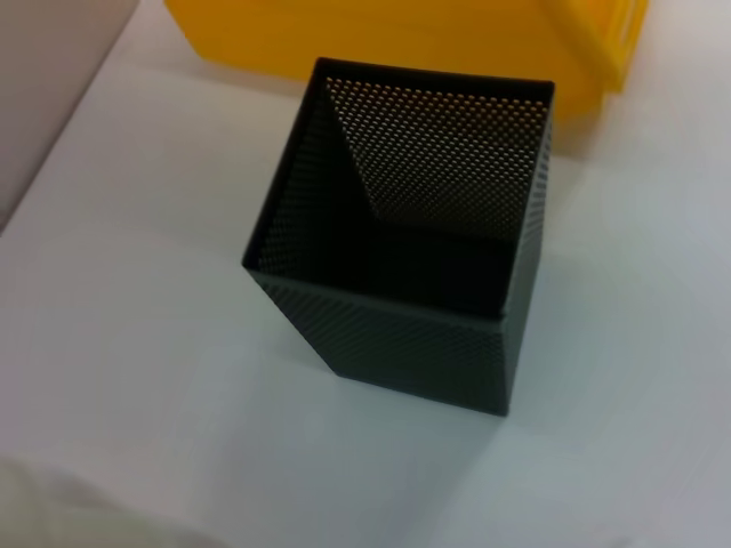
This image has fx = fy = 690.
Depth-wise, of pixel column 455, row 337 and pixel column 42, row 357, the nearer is pixel column 455, row 337.
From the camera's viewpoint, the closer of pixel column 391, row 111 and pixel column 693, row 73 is pixel column 391, row 111.
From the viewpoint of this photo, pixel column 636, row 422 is 0.250 meters away.
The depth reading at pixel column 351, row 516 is 0.259 meters.
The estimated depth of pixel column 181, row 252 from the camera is 0.324 meters.
